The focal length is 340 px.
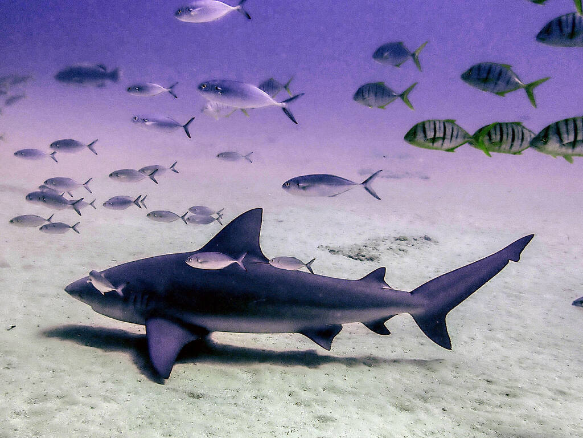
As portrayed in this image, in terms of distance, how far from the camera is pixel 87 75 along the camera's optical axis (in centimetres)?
817

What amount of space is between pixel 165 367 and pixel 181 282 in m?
0.74

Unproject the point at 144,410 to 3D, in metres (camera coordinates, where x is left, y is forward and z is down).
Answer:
(0.95, 2.16, 1.23)

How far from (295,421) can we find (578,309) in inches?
201

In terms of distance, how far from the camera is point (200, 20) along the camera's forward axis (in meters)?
5.10

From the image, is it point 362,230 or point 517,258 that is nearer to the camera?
point 517,258

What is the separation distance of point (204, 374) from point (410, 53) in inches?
225

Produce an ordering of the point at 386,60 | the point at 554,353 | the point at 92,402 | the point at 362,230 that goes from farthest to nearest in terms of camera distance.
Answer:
the point at 362,230 > the point at 386,60 > the point at 554,353 > the point at 92,402

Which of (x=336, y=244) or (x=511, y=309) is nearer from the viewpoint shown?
(x=511, y=309)

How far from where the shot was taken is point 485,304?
525 cm

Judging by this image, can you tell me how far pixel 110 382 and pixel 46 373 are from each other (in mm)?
461

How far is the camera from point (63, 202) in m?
5.52

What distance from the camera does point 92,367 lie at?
2.68m

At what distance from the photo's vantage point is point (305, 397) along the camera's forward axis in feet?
8.48

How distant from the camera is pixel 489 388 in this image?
9.53ft

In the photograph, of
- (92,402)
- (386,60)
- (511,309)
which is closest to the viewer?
(92,402)

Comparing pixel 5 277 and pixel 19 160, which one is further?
pixel 19 160

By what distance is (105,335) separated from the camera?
3359mm

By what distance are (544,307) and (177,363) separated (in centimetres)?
534

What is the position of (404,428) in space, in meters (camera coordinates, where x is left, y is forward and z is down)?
(-0.77, 2.27, 1.42)

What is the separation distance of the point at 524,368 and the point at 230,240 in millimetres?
3199

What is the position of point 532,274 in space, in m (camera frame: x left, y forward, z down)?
(-4.86, 6.76, 1.11)

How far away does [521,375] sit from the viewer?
320cm
